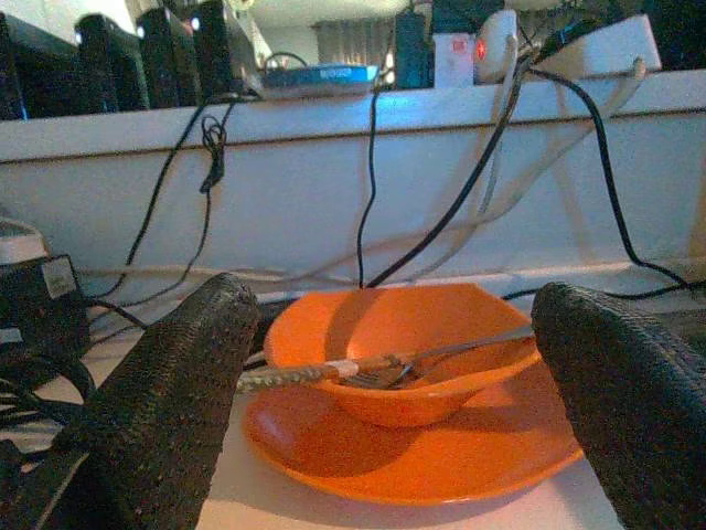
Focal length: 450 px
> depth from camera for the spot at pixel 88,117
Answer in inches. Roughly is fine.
18 inches
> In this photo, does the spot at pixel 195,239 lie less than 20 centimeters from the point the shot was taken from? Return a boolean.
false
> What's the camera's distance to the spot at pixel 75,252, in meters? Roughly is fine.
0.49 meters
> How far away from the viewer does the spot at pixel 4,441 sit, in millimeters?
275 millimeters
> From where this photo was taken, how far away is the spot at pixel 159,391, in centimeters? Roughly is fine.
6 centimeters
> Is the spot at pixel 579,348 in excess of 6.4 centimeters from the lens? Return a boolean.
true
